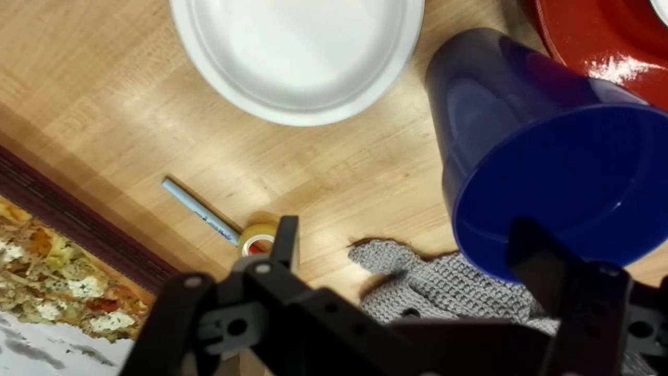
Q: What is the depth value of the tall blue cup near (x=480, y=105) (meters)? Round it. Format: JSON
A: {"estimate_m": 0.17}
Q: Find the distance between the tall blue cup near (x=480, y=105) and the pale blue marker near (x=201, y=210). I need it in meters. Round it. Format: JSON
A: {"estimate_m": 0.26}
Q: the depth at the grey knitted cloth near (x=454, y=288) (meters)? Round it. Format: JSON
A: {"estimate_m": 0.38}
Q: what is distance of the pale blue marker near (x=201, y=210) to the camera
I need it in meters. Round it. Format: JSON
A: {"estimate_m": 0.35}
Q: Would the spot at pixel (x=97, y=132) be more than 0.13 m from the camera in this shot? Format: JSON
A: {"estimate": true}
